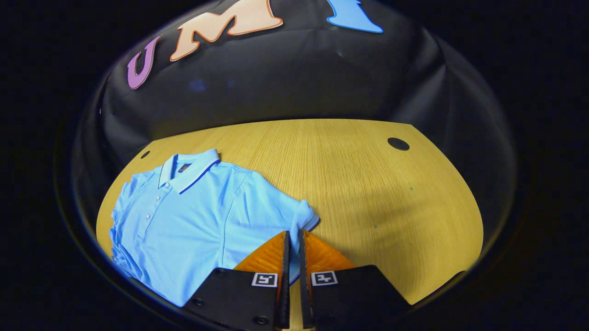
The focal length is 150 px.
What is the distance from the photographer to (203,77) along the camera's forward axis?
290 mm

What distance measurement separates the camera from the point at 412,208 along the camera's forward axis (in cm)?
16.1

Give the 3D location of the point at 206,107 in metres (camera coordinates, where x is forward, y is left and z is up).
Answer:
(0.376, 0.287, 0.230)

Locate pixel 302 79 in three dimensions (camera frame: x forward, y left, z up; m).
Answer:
(0.327, -0.021, 0.279)

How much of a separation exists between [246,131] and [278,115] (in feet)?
0.365

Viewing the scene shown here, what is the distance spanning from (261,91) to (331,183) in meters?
0.341

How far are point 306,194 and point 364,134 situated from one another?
250 mm

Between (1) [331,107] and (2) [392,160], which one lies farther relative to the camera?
(1) [331,107]

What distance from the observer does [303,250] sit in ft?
0.338

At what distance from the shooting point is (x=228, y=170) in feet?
0.827

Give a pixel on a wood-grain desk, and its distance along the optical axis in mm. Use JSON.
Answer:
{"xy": [350, 175], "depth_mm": 227}

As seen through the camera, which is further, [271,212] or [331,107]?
[331,107]

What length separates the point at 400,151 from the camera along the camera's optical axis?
268mm

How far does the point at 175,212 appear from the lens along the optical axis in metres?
0.173

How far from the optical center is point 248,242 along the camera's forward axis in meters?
0.145

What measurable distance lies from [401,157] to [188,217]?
41.5 centimetres

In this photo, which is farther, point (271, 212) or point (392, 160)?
point (392, 160)

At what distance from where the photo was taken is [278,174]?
0.788 ft
